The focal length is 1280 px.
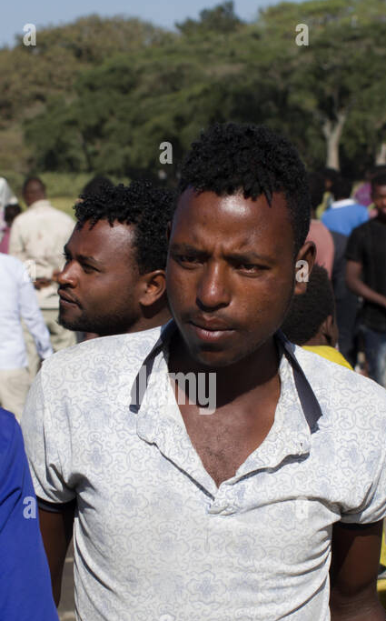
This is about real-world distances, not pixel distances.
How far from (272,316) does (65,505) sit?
0.50 m

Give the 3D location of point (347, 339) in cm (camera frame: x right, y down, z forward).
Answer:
(128, 24, 1073)

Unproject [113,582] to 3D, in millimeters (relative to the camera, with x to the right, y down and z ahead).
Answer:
(-136, 461, 2151)

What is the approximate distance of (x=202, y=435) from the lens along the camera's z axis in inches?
89.4

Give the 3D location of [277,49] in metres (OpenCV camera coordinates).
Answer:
(4.04, -12.43, 63.06)

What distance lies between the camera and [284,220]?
2.35m

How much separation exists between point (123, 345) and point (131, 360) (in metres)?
0.05

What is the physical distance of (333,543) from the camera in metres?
2.41

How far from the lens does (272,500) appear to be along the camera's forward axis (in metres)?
2.18

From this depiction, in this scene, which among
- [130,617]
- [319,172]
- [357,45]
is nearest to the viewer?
[130,617]

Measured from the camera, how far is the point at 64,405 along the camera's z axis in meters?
2.23

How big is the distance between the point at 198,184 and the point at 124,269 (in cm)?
131

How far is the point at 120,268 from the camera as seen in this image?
3.63 m

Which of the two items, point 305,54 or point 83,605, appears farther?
point 305,54

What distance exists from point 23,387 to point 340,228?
369 centimetres

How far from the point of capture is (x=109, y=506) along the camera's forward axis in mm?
2148

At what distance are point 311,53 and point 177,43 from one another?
758 inches

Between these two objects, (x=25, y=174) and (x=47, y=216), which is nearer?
(x=47, y=216)

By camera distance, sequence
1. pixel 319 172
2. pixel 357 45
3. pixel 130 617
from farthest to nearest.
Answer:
pixel 357 45 → pixel 319 172 → pixel 130 617

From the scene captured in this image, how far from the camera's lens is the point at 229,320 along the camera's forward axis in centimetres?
224

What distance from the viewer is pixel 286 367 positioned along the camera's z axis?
2.40 m

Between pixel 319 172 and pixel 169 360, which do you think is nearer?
pixel 169 360

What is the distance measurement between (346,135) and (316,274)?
56.5 metres
